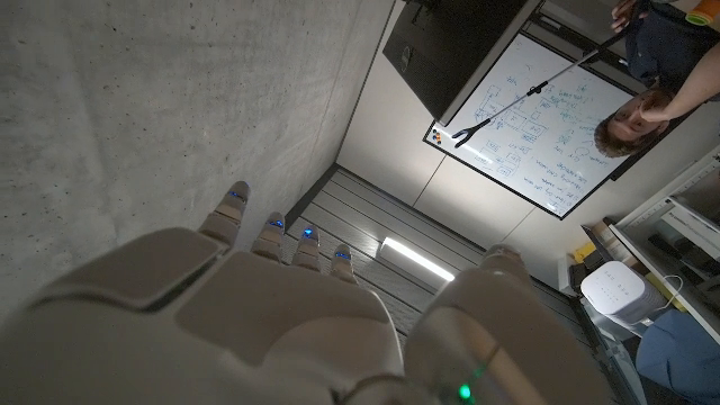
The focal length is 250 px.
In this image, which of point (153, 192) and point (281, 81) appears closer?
point (153, 192)

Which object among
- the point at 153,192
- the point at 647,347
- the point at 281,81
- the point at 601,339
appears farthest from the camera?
the point at 601,339

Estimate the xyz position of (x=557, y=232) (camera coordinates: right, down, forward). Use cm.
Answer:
(175.6, 19.0, 216.4)

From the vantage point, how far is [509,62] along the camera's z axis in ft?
5.078

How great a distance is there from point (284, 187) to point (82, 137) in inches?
41.01

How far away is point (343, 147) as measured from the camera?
2441 millimetres

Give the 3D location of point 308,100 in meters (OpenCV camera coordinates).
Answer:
(-0.222, -0.477, 1.193)

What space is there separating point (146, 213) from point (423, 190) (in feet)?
6.991

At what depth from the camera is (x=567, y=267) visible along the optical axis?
2133 mm

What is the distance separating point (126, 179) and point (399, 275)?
1.606m

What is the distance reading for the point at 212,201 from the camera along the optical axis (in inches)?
32.87

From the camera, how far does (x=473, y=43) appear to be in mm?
526

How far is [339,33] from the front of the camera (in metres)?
1.155

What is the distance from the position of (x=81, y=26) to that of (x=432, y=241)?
2.256 meters

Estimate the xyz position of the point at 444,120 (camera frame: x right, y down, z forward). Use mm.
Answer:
(206, -186, 572)

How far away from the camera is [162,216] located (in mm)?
650

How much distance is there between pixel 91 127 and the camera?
0.405 meters

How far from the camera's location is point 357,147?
7.879 ft

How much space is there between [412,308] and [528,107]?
1433mm

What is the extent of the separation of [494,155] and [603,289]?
104.0cm

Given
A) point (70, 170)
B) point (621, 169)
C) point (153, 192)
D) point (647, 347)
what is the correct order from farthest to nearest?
point (621, 169) → point (647, 347) → point (153, 192) → point (70, 170)

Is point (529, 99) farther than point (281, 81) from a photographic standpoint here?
Yes
